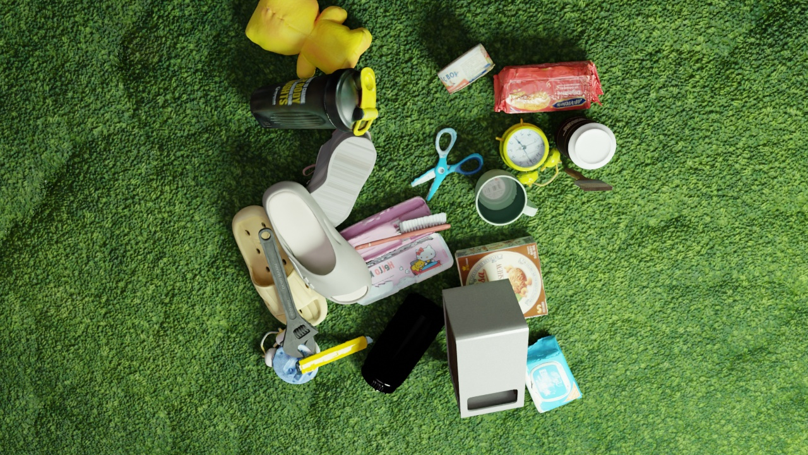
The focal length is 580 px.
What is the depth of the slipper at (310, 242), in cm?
98.9
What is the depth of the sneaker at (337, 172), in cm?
100.8
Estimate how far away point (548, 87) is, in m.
0.90
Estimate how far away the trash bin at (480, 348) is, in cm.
101.1
